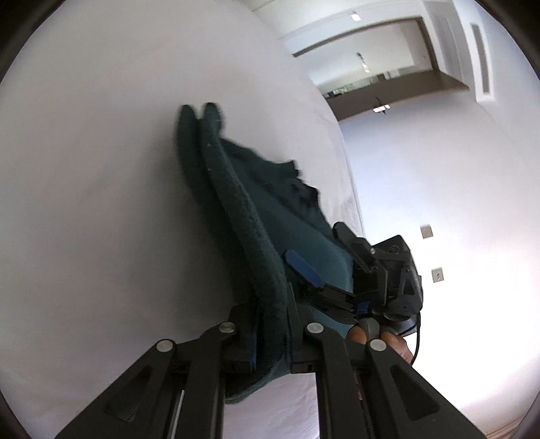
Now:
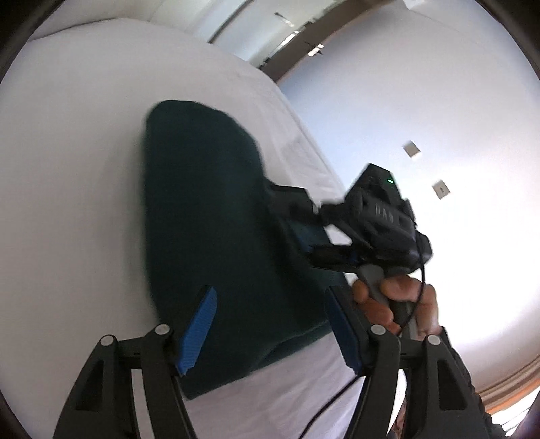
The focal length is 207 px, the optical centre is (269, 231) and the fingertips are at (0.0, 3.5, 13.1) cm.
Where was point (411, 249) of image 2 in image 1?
[411, 316]
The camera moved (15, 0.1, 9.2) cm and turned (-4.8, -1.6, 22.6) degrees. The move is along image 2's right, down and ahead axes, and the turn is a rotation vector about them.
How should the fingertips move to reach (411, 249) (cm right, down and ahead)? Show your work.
Match in image 1: (411, 316)
Lens distortion: too large to triangulate
Estimated depth ≈ 15.3 cm
Right of the camera ≈ 12.7 cm
Down from the camera ≈ 1.6 cm
From the fingertips = (right, down, depth) - fingertips = (12.7, 1.6, 15.3) - (0.0, 3.5, 13.1) = (12.7, -1.9, 2.2) cm
Between the fingers? no
